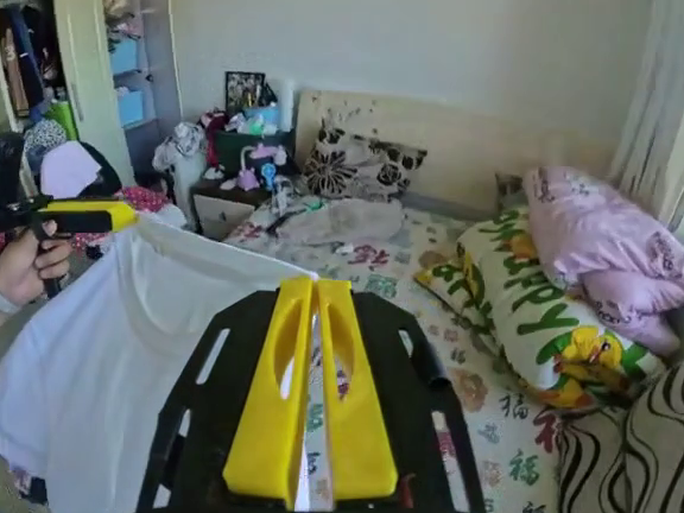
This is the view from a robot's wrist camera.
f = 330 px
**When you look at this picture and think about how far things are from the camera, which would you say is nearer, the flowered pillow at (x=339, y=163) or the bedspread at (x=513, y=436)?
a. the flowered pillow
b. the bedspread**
b.

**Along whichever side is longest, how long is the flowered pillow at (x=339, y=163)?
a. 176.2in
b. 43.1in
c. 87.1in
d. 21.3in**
d.

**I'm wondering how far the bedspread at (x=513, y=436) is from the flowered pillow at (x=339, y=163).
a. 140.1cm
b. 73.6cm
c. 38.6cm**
a.

